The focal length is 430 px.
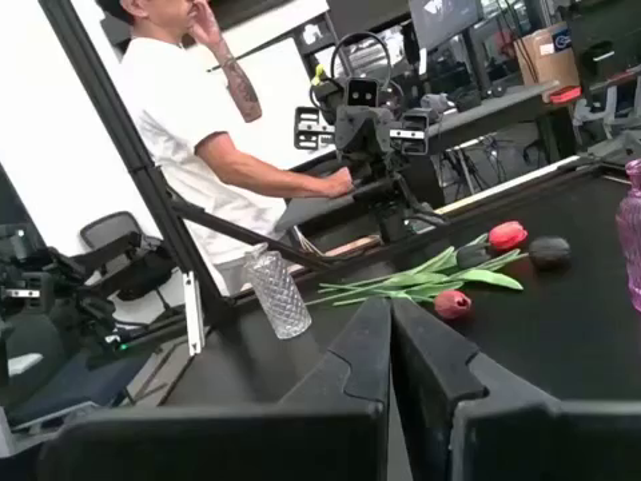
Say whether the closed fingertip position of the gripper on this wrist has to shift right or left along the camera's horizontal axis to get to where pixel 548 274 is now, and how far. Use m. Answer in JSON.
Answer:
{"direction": "right", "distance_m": 0.245}

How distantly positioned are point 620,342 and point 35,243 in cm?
74.5

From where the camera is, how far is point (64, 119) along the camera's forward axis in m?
3.470

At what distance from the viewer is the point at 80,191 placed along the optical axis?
3521 millimetres

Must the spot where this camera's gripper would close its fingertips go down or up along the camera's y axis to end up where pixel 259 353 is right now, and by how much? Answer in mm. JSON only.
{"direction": "down", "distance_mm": 137}

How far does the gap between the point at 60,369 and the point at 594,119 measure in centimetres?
368.8

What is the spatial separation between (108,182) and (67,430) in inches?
155.22

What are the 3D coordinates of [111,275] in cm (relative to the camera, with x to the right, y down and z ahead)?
(-40.5, 6.9, 87.6)

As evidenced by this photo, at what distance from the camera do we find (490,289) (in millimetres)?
505

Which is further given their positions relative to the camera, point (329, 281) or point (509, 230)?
point (329, 281)

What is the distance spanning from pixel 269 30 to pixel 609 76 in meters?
2.553

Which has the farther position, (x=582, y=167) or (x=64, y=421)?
(x=64, y=421)

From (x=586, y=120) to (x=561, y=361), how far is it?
3.466 meters

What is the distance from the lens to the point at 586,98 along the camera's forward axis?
214.1cm

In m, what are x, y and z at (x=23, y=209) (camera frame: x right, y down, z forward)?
(-1.561, -0.166, 2.402)

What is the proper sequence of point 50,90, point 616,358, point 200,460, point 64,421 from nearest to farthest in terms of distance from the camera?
point 200,460
point 616,358
point 64,421
point 50,90

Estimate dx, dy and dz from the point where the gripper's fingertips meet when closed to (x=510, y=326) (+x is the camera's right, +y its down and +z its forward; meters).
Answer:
(0.172, 0.068, 0.312)

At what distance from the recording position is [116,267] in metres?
0.888

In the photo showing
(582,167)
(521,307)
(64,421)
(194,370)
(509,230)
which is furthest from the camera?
(64,421)

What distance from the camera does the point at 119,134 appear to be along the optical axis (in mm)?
731

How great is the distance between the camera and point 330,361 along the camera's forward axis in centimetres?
7.0

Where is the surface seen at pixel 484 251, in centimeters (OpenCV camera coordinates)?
(21.2, 1.5, 54.5)

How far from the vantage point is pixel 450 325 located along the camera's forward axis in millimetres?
470

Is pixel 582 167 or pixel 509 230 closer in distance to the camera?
pixel 509 230

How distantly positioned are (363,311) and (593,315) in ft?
1.242

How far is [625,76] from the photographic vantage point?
206.1 centimetres

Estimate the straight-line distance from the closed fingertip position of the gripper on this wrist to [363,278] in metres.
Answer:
0.609
